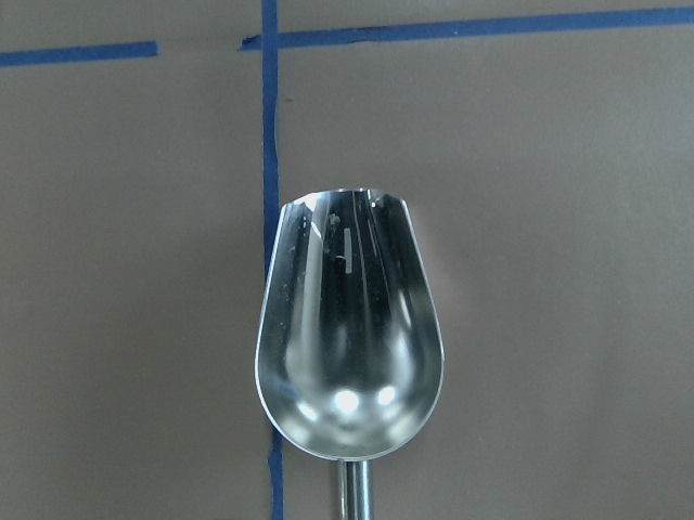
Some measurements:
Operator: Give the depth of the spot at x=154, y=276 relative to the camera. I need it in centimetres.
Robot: Roughly 31.1 centimetres
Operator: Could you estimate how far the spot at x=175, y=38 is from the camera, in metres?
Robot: Roughly 0.315 metres
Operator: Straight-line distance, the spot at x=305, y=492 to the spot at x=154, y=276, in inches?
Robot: Roughly 6.3 inches
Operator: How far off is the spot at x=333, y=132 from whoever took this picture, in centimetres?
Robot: Roughly 30.4 centimetres
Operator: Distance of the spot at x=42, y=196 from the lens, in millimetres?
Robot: Roughly 319 millimetres
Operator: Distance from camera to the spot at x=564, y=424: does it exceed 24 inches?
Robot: No
